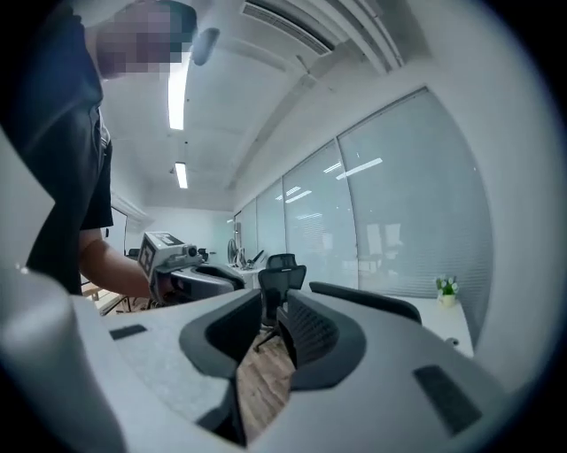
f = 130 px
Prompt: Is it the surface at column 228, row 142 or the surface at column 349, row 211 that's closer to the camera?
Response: Of the surface at column 228, row 142 and the surface at column 349, row 211, the one in front from the camera's view is the surface at column 349, row 211.

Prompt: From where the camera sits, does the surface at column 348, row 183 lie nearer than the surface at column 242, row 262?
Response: yes

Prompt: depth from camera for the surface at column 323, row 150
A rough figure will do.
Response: The range from the camera to the surface at column 323, row 150 is 144 cm.

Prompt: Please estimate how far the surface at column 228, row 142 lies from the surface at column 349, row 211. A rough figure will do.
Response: From the surface at column 228, row 142 to the surface at column 349, row 211 it is 269 cm.

